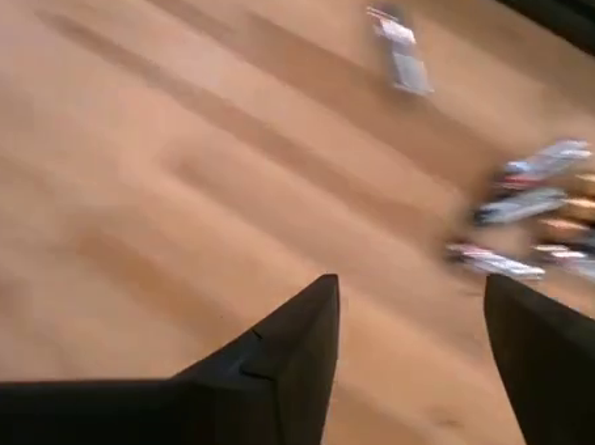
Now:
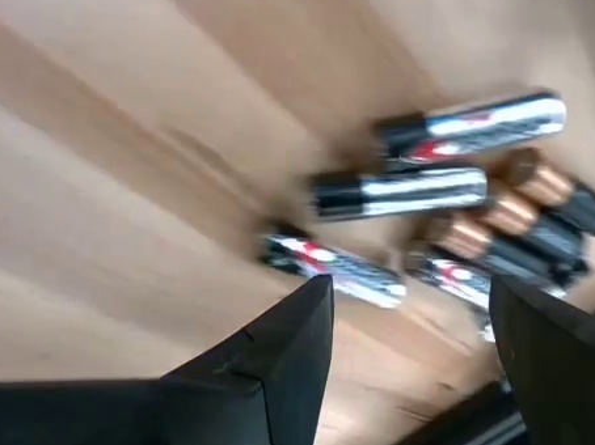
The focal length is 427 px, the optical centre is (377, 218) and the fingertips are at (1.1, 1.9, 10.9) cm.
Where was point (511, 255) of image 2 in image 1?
out of view
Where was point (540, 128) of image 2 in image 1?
[576, 155]
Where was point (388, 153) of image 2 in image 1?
[497, 184]
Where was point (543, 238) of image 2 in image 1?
out of view
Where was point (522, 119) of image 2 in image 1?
[566, 154]
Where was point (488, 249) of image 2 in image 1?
[586, 236]
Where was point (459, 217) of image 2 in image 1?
[558, 217]
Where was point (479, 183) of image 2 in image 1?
[561, 194]
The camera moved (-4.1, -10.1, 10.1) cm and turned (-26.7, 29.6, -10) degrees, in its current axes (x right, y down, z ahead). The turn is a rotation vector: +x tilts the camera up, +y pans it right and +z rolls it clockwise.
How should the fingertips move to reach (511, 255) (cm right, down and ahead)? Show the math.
In image 1: out of view, so can't triangulate
Estimated depth ≈ 14.2 cm
Right of the camera = (x − centre x) × depth / focal length = (511 − 377) × 14.2 / 427 = 4.5 cm
Down from the camera = (y − centre y) × depth / focal length = (255 − 218) × 14.2 / 427 = 1.2 cm
From the fingertips = (right, down, depth) − fingertips = (4.5, 1.2, 14.2) − (1.1, 1.9, 10.9) = (3.4, -0.7, 3.3) cm
Would the fingertips close on that exact spot? no
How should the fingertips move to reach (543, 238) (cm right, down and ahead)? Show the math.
In image 1: out of view, so can't triangulate
Estimated depth ≈ 14.0 cm
Right of the camera = (x − centre x) × depth / focal length = (543 − 377) × 14.0 / 427 = 5.4 cm
Down from the camera = (y − centre y) × depth / focal length = (238 − 218) × 14.0 / 427 = 0.7 cm
From the fingertips = (right, down, depth) − fingertips = (5.4, 0.7, 14.0) − (1.1, 1.9, 10.9) = (4.3, -1.2, 3.1) cm
Would the fingertips close on that exact spot? no
